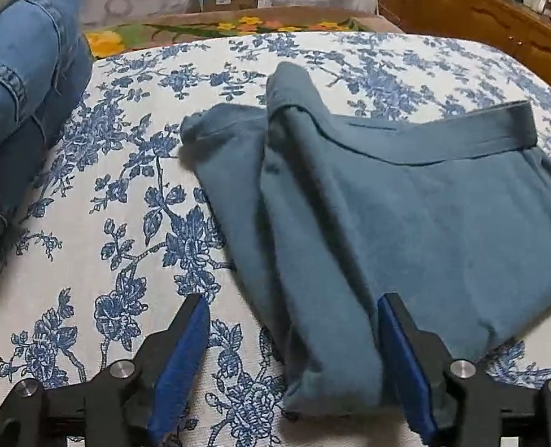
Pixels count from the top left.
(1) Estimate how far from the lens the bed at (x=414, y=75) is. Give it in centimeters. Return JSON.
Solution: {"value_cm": 30.3}
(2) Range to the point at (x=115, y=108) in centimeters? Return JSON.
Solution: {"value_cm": 24.7}
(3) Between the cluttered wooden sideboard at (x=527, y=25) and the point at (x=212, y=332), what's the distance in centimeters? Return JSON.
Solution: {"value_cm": 173.7}
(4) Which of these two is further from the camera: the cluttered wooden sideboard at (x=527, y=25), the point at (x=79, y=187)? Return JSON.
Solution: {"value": "cluttered wooden sideboard at (x=527, y=25)"}
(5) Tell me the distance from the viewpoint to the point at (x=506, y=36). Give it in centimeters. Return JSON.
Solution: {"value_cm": 120.8}
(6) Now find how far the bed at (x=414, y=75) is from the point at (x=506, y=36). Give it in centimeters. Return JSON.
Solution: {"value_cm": 150.3}
